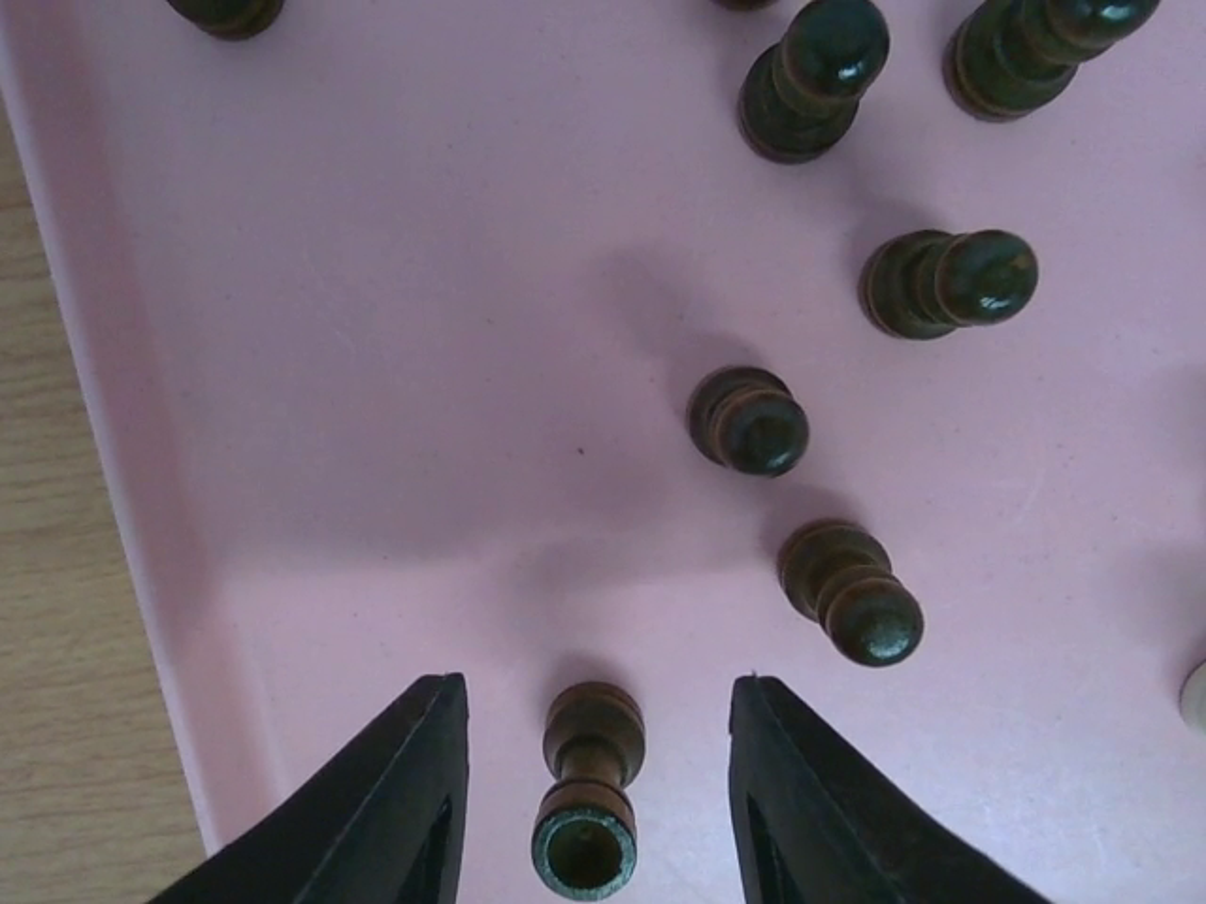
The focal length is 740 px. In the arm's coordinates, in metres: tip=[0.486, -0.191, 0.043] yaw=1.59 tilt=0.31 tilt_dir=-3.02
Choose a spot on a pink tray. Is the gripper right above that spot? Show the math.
Pink tray: pixel (407, 268)
Spot straight below the gripper: (606, 648)
Error right in the picture ≈ -0.030 m
Error up in the picture ≈ 0.060 m
Picture right, in the arm's axes = (cos(yaw), sin(yaw)) = (cos(1.59), sin(1.59)) = (-0.019, 1.000)
Picture up, in the arm's axes = (-sin(yaw), cos(yaw)) = (-1.000, -0.019)
Move = error right · picture right + error up · picture up = -0.030 · (-0.019, 1.000) + 0.060 · (-1.000, -0.019) = (-0.059, -0.031) m
Goal = tip + move = (0.486, -0.191) + (-0.059, -0.031) = (0.427, -0.222) m
Length of the move = √((-0.059)² + (-0.031)²) = 0.067 m
Lined up (within 0.02 m)? 0.067 ≥ 0.02, so no
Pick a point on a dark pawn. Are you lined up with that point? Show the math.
Dark pawn: pixel (798, 104)
Spot straight below the gripper: (606, 648)
Error right in the picture ≈ 0.024 m
Error up in the picture ≈ 0.077 m
Picture right, in the arm's axes = (cos(yaw), sin(yaw)) = (cos(1.59), sin(1.59)) = (-0.019, 1.000)
Picture up, in the arm's axes = (-sin(yaw), cos(yaw)) = (-1.000, -0.019)
Move = error right · picture right + error up · picture up = 0.024 · (-0.019, 1.000) + 0.077 · (-1.000, -0.019) = (-0.077, 0.023) m
Goal = tip + move = (0.486, -0.191) + (-0.077, 0.023) = (0.409, -0.168) m
Length of the move = √((-0.077)² + 0.023²) = 0.080 m
Lined up (within 0.02 m)? 0.080 ≥ 0.02, so no
